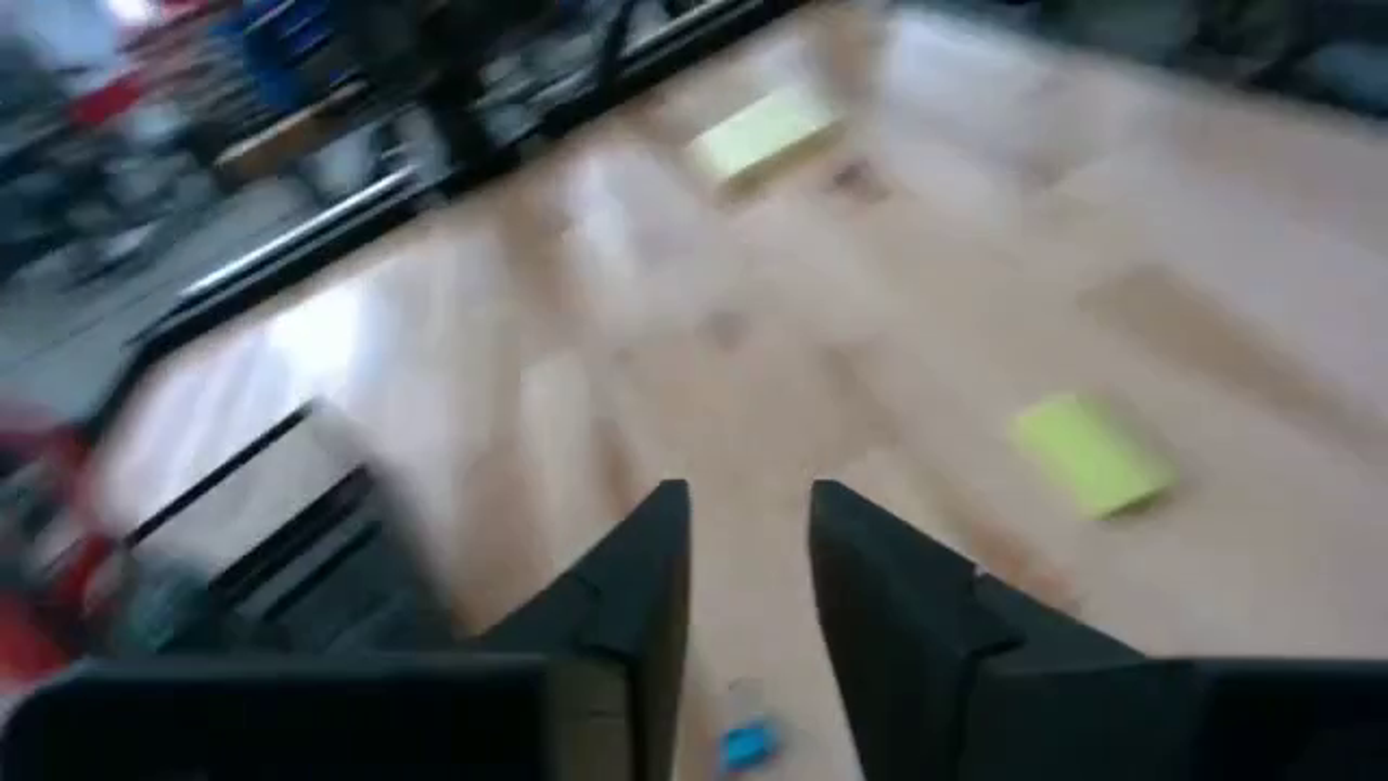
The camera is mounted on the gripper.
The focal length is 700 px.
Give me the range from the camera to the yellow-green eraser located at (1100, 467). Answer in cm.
Looks like 21.7 centimetres.

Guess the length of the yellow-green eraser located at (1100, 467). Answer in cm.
I'd guess 4.7 centimetres.

